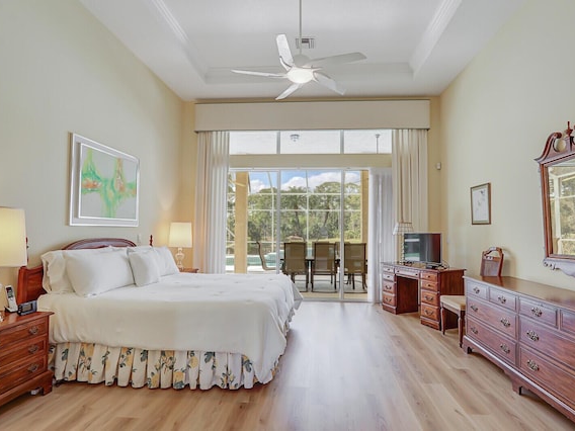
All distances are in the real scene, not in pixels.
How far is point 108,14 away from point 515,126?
440 cm

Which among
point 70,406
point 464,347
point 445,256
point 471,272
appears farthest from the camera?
point 445,256

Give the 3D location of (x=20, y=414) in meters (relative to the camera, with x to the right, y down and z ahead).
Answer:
(-1.75, 1.31, 2.34)

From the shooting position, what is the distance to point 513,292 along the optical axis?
270cm

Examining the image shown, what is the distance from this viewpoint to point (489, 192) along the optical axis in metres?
4.07

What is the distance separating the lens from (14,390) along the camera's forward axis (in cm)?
235

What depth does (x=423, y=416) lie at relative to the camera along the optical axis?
228 centimetres

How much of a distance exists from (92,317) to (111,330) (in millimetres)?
192

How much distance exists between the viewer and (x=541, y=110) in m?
3.12

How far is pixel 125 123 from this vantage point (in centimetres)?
434

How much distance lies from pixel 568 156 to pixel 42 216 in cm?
442

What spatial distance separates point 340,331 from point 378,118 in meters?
3.41

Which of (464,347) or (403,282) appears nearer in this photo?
(464,347)

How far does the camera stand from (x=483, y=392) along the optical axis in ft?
8.62

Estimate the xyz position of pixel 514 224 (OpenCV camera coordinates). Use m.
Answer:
(2.32, 0.09, 3.53)

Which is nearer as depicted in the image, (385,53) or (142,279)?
(142,279)

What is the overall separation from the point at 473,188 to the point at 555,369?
8.90 ft

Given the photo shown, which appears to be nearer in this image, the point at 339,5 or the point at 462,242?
the point at 339,5

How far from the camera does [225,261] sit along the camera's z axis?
19.5 feet

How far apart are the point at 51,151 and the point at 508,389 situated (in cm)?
434

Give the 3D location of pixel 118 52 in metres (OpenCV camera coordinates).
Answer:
(-2.00, -1.95, 4.21)

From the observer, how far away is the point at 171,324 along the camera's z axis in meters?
2.69

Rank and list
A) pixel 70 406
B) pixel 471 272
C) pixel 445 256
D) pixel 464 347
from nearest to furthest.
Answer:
pixel 70 406 < pixel 464 347 < pixel 471 272 < pixel 445 256
